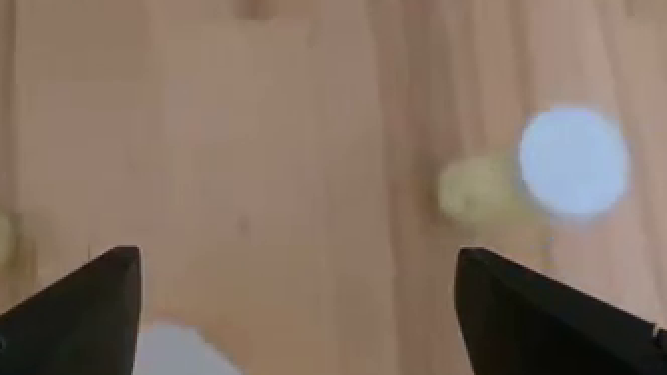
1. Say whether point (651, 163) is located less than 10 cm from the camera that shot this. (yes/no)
no
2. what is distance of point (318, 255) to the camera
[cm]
approx. 20.3 cm
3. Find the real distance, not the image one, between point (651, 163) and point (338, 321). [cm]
approx. 11.8 cm
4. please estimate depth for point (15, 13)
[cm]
approx. 19.3 cm
